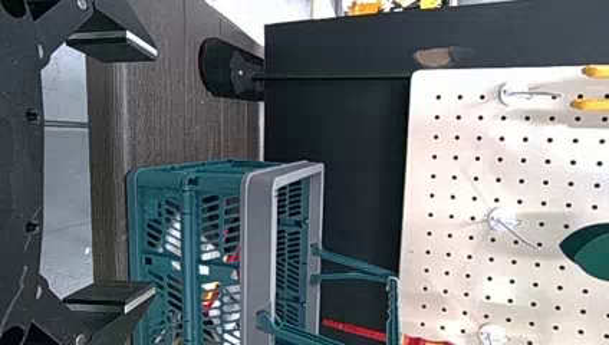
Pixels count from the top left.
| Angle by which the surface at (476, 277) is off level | 90 degrees |
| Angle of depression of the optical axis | 16 degrees |
